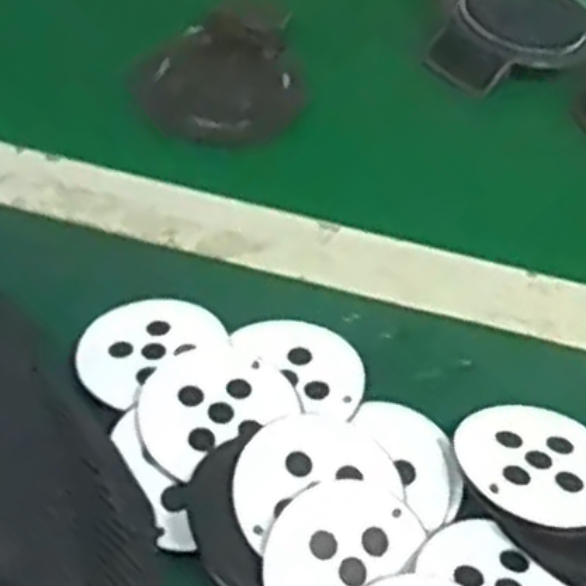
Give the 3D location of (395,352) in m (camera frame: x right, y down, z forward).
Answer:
(0.043, 0.025, 0.423)

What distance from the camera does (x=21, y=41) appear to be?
2.341 feet

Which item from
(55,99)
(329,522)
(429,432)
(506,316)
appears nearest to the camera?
(329,522)

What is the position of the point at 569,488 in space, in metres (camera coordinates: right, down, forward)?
(0.100, 0.071, 0.374)

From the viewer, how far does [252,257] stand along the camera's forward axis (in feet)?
1.479

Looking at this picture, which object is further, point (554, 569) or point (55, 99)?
point (55, 99)

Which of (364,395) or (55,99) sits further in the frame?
(55,99)

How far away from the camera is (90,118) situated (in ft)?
2.440

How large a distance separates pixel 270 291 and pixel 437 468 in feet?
0.350

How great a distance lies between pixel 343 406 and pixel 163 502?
0.266 ft

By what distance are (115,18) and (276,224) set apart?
353 mm

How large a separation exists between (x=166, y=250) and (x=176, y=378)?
0.080 m

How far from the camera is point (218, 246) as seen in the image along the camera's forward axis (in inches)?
17.80

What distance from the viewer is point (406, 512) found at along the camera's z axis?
14.32 inches

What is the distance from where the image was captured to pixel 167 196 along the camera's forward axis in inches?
18.48

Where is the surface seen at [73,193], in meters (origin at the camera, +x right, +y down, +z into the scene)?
(-0.103, -0.047, 0.462)

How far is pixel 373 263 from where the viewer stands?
455 mm

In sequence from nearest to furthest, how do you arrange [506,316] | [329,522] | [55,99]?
[329,522] → [506,316] → [55,99]

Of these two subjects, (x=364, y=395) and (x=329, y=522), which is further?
(x=364, y=395)

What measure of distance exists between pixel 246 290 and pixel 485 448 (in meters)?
0.122

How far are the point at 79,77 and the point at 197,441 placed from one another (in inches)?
17.66

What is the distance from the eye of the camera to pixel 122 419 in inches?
14.77

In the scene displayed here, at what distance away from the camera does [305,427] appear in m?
0.379
